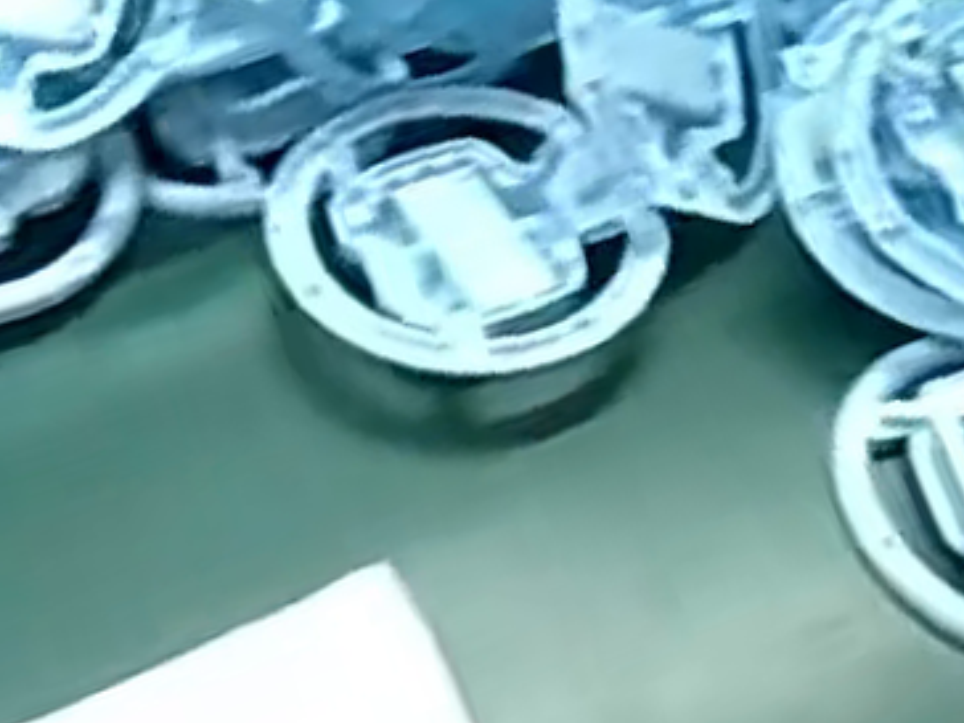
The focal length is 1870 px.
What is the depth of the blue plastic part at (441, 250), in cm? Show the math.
Edges: (261, 238), (672, 238)
Actual size: about 11.0 cm
Apparent size = 672 - 261 = 411 px
Depth = focal length * actual size / apparent size = 1870 * 11.0 / 411 = 50.0 cm
